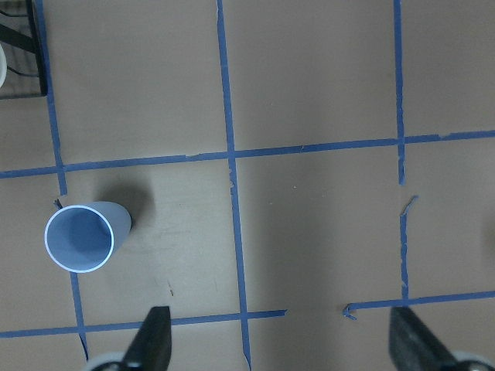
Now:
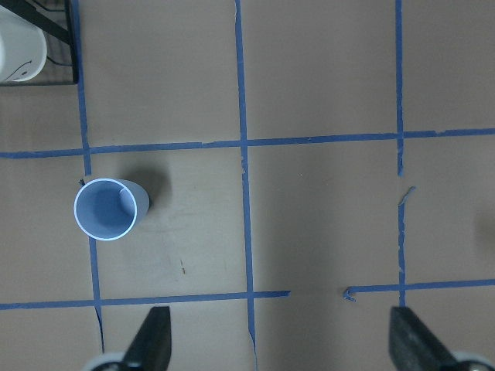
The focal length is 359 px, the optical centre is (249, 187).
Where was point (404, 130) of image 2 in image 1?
[405, 135]
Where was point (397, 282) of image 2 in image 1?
[399, 297]
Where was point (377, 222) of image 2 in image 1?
[378, 235]
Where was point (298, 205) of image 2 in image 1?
[293, 219]
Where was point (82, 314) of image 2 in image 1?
[65, 342]
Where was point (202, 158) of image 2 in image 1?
[186, 173]
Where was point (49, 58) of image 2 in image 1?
[12, 69]
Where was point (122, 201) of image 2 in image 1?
[102, 223]
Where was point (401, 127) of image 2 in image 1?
[402, 132]
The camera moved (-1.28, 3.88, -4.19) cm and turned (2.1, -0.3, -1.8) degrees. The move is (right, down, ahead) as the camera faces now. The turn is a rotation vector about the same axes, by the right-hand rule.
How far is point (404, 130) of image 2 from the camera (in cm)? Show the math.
Same point in image 1: (405, 135)
Lens distortion: small
Without the rotation = (405, 135) rotated by (-2.1, 0.3, 1.8) degrees = (408, 153)
Parallax in y = 153 - 130 = 23 px
Pixels from centre = 153 - 187 = -34 px
Depth = (focal length × move down - pixels from centre × move ahead) / parallax = (359 × 3.88 - (-34) × (-4.19)) / 23 = (1392.92 - 142.46) / 23 = 1250.46 / 23 = 54.4 cm
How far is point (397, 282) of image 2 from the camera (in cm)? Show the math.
Same point in image 1: (399, 297)
Lens distortion: small
Without the rotation = (399, 297) rotated by (-2.1, 0.3, 1.8) degrees = (399, 317)
Parallax in y = 317 - 282 = 35 px
Pixels from centre = 317 - 187 = 130 px
Depth = (focal length × move down - pixels from centre × move ahead) / parallax = (359 × 3.88 - 130 × (-4.19)) / 35 = (1392.92 - (-544.7)) / 35 = 1937.62 / 35 = 55.4 cm
